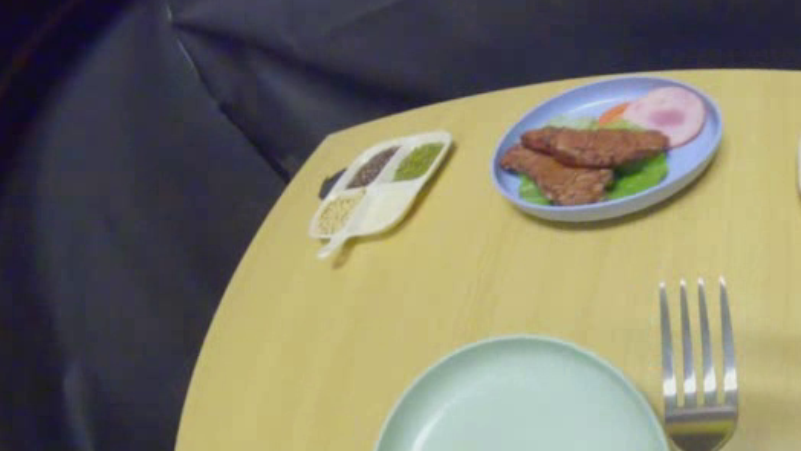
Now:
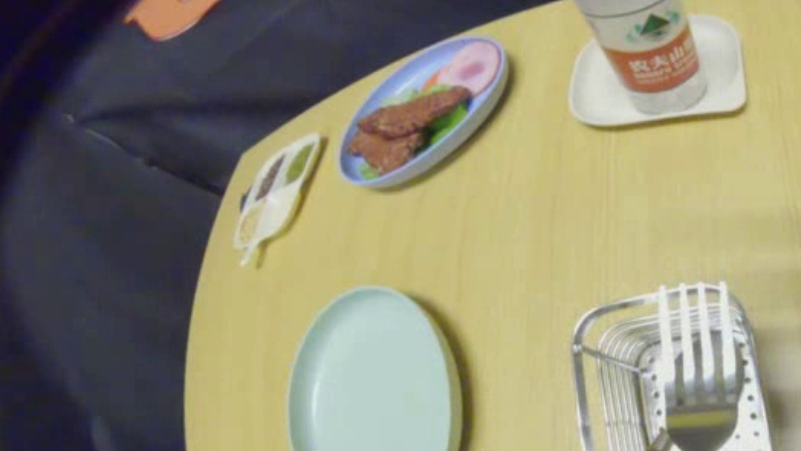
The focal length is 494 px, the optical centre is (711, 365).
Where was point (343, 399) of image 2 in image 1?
out of view
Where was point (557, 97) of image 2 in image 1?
[778, 177]
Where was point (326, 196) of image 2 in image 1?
[453, 209]
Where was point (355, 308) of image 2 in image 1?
[515, 355]
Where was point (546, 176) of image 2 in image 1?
[773, 262]
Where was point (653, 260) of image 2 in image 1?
out of view
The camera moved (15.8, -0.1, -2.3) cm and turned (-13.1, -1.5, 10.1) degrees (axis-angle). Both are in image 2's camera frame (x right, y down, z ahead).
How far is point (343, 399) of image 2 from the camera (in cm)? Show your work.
Match in image 1: out of view, so can't triangulate
Depth by eye: about 32.8 cm
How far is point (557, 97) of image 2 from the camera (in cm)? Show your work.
Match in image 1: (778, 177)
Lens distortion: too large to triangulate
Depth by eye: about 35.5 cm
